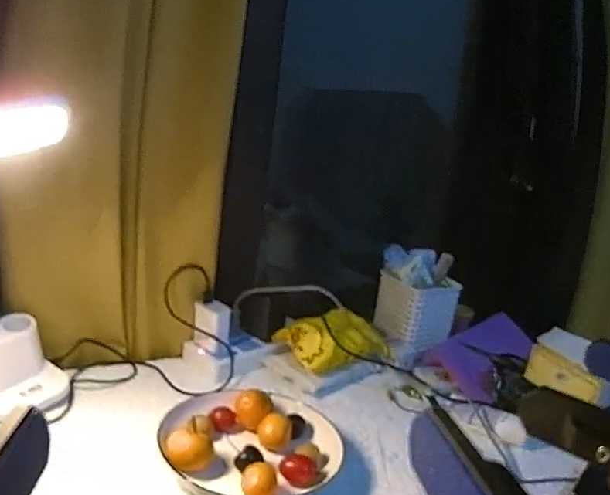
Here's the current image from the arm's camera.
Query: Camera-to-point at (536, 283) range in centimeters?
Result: 112.0
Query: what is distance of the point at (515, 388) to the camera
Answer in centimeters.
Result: 56.6
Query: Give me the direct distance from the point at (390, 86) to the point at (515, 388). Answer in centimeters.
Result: 55.3
